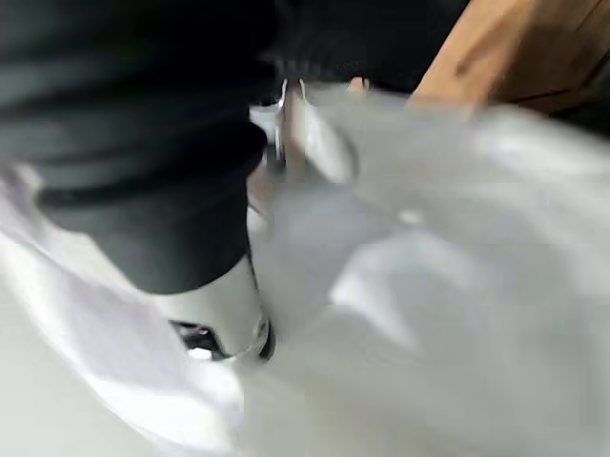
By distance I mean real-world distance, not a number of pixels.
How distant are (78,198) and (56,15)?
50 mm

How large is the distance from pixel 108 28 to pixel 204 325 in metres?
0.098

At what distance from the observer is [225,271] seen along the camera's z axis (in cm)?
9.7

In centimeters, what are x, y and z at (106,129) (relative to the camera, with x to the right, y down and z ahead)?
(-6.3, -3.6, 9.4)

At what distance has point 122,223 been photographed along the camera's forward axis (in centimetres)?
10.1

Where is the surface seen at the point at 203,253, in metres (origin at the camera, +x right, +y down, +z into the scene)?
(-0.029, 0.004, 0.088)

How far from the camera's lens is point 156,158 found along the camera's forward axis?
0.105 meters

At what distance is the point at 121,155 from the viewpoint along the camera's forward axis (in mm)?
101

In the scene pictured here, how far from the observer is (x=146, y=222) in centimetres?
10.8

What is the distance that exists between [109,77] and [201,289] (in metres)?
0.071

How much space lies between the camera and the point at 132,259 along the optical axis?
0.085m

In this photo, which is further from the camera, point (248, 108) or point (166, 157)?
point (166, 157)

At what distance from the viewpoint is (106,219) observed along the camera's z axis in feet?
0.279

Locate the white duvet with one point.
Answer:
(430, 285)

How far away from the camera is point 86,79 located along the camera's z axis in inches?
3.37

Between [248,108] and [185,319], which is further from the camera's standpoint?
[185,319]

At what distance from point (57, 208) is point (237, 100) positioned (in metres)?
0.053
